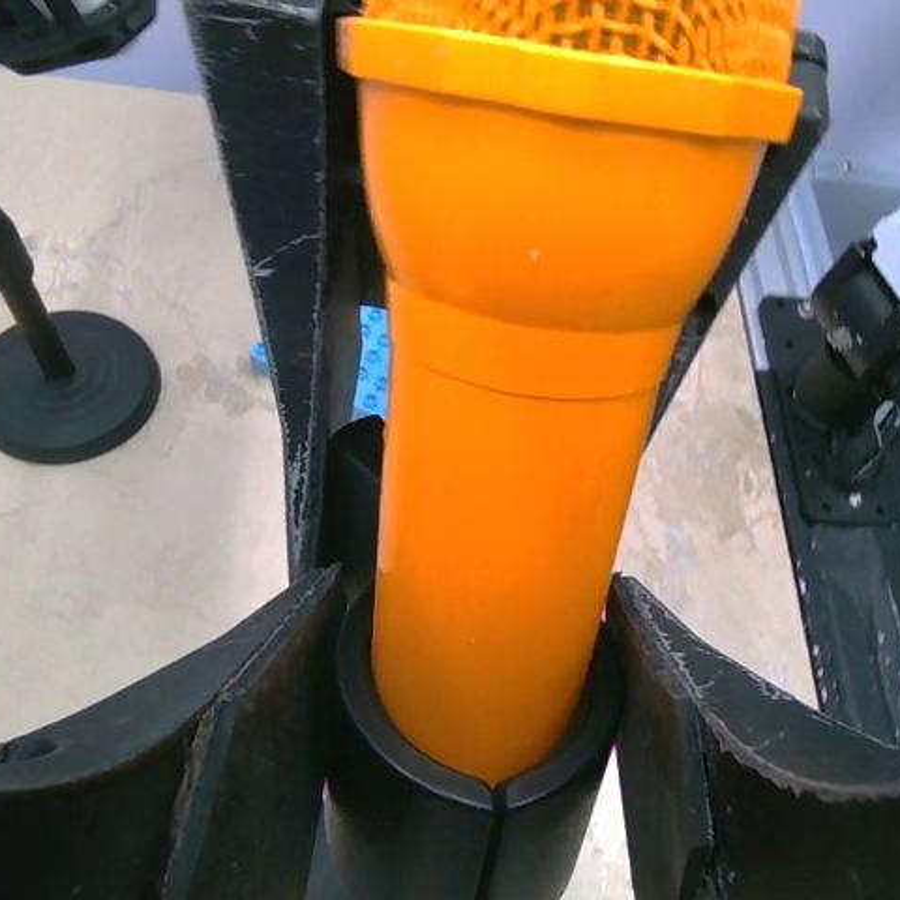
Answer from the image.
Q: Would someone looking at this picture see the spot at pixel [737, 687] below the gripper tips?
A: yes
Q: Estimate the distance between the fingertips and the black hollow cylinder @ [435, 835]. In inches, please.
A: 1.7in
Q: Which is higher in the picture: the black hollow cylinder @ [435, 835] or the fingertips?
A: the fingertips
